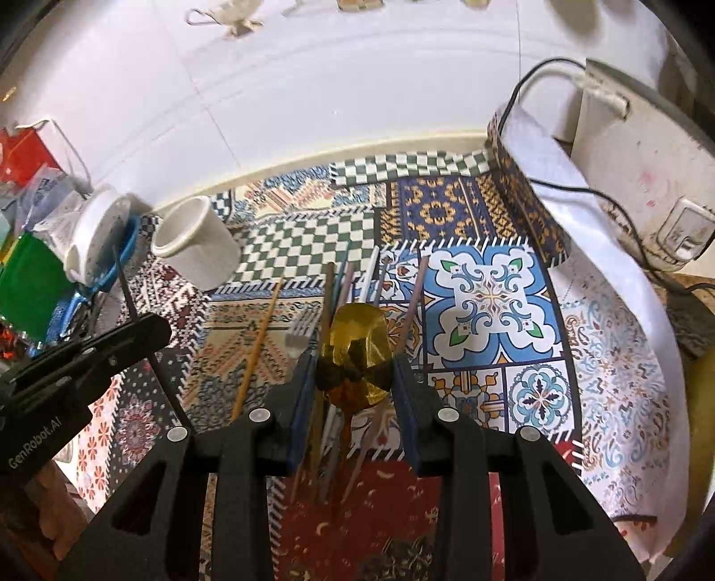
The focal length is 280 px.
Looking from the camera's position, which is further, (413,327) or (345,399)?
(413,327)

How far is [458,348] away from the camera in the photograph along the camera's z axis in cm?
21.9

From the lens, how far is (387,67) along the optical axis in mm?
255

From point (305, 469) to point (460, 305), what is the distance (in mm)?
196

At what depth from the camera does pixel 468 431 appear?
2.64 inches

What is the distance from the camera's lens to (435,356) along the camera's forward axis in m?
0.221

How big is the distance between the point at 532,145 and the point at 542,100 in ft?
0.360

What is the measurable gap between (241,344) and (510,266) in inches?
11.38

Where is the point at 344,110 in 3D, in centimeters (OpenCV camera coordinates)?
(-0.8, -25.0, 31.3)

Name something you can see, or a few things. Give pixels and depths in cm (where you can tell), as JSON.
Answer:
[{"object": "fork", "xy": [302, 333], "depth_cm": 26.1}, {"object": "gold spoon", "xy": [358, 344], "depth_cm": 10.9}, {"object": "yellow chopstick", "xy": [259, 344], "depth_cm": 26.4}, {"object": "white appliance", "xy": [639, 148]}]

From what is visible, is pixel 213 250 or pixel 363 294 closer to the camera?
pixel 363 294

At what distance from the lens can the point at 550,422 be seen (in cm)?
16.2

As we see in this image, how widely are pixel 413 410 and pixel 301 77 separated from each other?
0.377m

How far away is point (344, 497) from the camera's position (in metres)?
0.174

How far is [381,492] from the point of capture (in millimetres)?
171

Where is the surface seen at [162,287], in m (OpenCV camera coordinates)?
(-0.293, -0.013, 0.360)

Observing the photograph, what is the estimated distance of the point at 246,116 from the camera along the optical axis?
313 mm
